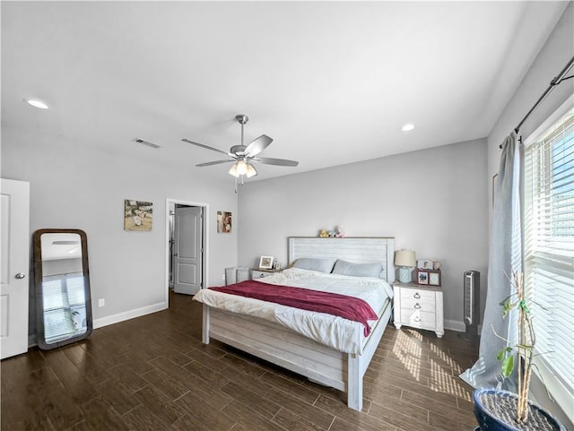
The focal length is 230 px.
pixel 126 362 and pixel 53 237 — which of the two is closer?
pixel 126 362

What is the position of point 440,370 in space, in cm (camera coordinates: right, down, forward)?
(159, 160, 242)

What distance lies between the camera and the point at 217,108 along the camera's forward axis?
2.45 metres

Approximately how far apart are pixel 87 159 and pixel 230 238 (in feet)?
10.4

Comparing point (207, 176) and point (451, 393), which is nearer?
point (451, 393)

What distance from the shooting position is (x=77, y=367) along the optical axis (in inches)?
97.9

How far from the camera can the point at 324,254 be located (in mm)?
4574

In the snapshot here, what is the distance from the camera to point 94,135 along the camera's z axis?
3.13 metres

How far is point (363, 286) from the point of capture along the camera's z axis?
3.35 metres

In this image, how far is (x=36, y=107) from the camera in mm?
2432

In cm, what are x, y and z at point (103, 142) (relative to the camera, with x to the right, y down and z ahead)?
(-260, -104, 333)

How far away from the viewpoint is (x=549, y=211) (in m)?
1.80

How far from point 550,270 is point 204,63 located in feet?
9.85

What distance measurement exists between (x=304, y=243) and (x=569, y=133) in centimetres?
381

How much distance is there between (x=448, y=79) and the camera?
6.59 ft

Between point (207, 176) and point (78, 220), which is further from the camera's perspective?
point (207, 176)

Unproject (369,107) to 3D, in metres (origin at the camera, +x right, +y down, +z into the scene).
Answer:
(0.86, -1.13, 2.45)

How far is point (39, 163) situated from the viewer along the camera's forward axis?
121 inches

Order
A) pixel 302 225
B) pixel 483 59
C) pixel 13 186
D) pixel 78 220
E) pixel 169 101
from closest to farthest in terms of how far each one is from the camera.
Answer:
pixel 483 59, pixel 169 101, pixel 13 186, pixel 78 220, pixel 302 225

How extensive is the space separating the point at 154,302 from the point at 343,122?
434cm

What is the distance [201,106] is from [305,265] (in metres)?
3.15

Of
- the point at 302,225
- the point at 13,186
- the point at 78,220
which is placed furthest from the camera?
the point at 302,225

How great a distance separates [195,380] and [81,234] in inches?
106
